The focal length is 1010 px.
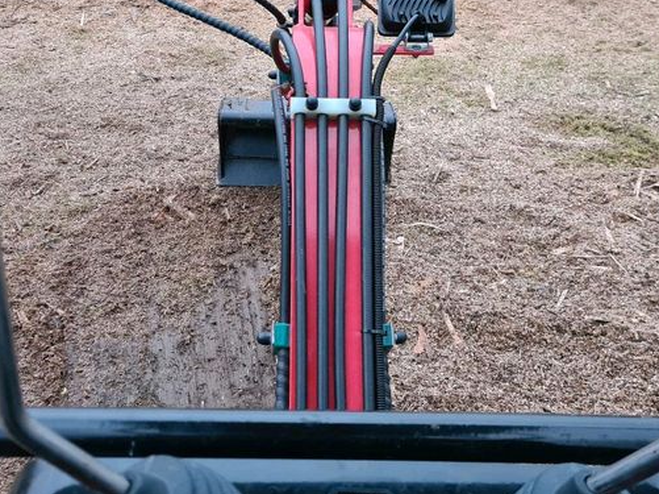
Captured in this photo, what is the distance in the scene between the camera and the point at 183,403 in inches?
99.3

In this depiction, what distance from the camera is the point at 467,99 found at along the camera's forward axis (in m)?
4.08

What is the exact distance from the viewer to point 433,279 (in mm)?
2990

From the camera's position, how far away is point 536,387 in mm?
2597

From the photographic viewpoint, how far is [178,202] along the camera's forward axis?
3315 mm

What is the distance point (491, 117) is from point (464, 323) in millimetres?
1339

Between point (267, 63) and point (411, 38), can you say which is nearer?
point (411, 38)

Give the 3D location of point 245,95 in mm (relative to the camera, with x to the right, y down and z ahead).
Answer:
(-341, -614, 4070)

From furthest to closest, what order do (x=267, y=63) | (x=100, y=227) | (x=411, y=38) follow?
1. (x=267, y=63)
2. (x=100, y=227)
3. (x=411, y=38)

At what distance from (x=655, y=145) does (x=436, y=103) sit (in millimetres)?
864

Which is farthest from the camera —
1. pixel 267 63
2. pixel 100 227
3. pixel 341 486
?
pixel 267 63

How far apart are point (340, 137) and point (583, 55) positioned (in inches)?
113

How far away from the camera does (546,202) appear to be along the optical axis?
11.1 ft

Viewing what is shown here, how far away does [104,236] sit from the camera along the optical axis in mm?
3146

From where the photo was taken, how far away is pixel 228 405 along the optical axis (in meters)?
2.53

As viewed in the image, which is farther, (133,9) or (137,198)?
(133,9)

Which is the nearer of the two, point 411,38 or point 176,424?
point 176,424

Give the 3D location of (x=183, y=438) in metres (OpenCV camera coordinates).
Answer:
(-0.14, 0.19, 1.00)

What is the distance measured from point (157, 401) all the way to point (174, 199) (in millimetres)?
953

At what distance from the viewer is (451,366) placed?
2.66 metres

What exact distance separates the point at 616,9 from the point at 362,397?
388 centimetres

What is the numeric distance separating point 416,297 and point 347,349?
1.16 metres

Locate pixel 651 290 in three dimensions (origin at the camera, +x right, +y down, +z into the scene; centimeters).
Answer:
(94, 13, 295)
